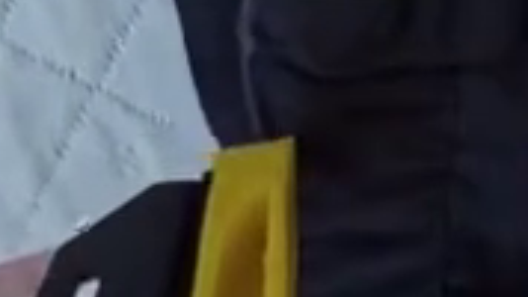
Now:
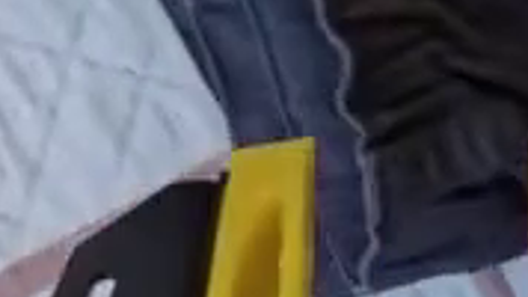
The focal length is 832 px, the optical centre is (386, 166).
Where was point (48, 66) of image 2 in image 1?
out of view
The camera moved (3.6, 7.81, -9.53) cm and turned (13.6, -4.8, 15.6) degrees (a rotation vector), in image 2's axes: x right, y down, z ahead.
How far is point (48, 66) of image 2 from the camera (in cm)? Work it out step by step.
In image 1: out of view, so can't triangulate
Estimated depth: about 28.7 cm
